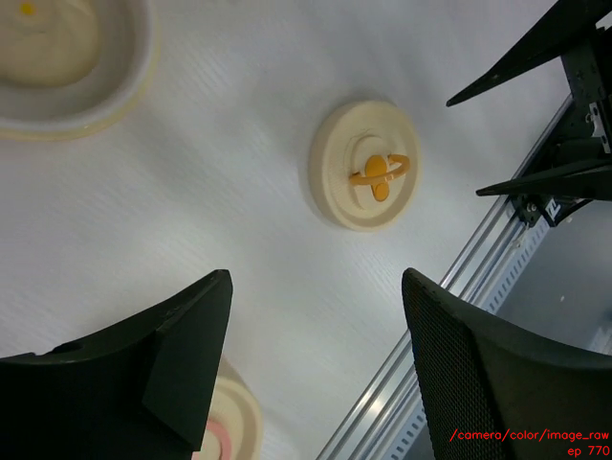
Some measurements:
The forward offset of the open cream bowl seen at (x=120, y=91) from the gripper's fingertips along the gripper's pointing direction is 3.7 in.
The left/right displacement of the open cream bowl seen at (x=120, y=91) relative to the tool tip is 3.9 in left.
